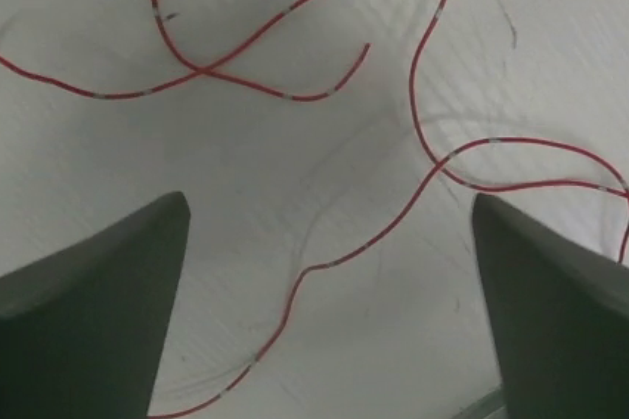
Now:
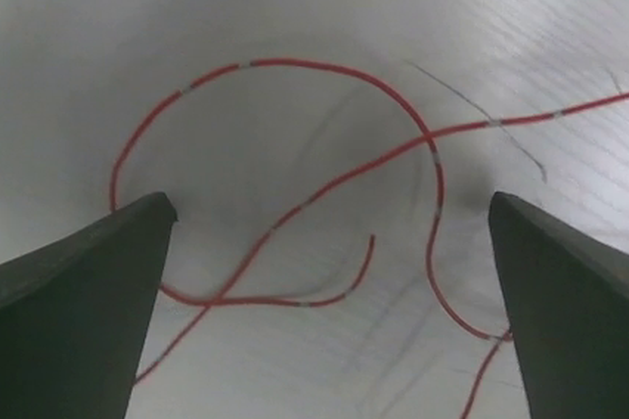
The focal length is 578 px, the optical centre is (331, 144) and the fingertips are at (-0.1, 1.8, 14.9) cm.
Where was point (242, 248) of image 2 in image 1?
[252, 26]
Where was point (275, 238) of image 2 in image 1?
[285, 21]
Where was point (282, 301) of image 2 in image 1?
[268, 89]
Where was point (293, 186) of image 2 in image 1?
out of view
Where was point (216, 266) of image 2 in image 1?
[220, 37]
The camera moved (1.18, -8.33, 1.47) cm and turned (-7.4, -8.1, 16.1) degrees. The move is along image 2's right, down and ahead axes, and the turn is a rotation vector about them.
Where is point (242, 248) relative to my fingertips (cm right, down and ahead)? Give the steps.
Same point in image 1: (252, 26)
Lens distortion: small
Corrected for the turn = (252, 26) rotated by (7.4, 8.1, -16.1) degrees = (291, -35)
Disparity in y = -35 − 248 = -283 px
Pixels from centre = -35 − 144 = -179 px
Depth = (focal length × move down − pixels from centre × move ahead) / disparity = (578 × (-8.33) − (-179) × 1.47) / (-283) = (-4814.74 − (-263.13)) / (-283) = -4551.61 / (-283) = 16.1 cm
Right of the camera = (x − centre x) × depth / focal length = (242 − 331) × 16.1 / 578 = -2.5 cm
Down from the camera = (y − centre y) × depth / focal length = (248 − 144) × 16.1 / 578 = 2.9 cm
From the fingertips = (right, down, depth) − fingertips = (-2.5, 2.9, 16.1) − (-0.1, 1.8, 14.9) = (-2.4, 1.1, 1.2) cm
Between the fingers? maybe
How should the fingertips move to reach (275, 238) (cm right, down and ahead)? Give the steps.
Same point in image 1: (285, 21)
Lens distortion: small
Corrected for the turn = (285, 21) rotated by (7.4, 8.1, -16.1) degrees = (322, -51)
Disparity in y = -51 − 238 = -289 px
Pixels from centre = -51 − 144 = -195 px
Depth = (focal length × move down − pixels from centre × move ahead) / disparity = (578 × (-8.33) − (-195) × 1.47) / (-289) = (-4814.74 − (-286.65)) / (-289) = -4528.09 / (-289) = 15.7 cm
Right of the camera = (x − centre x) × depth / focal length = (275 − 331) × 15.7 / 578 = -1.5 cm
Down from the camera = (y − centre y) × depth / focal length = (238 − 144) × 15.7 / 578 = 2.6 cm
From the fingertips = (right, down, depth) − fingertips = (-1.5, 2.6, 15.7) − (-0.1, 1.8, 14.9) = (-1.4, 0.8, 0.8) cm
Between the fingers? yes
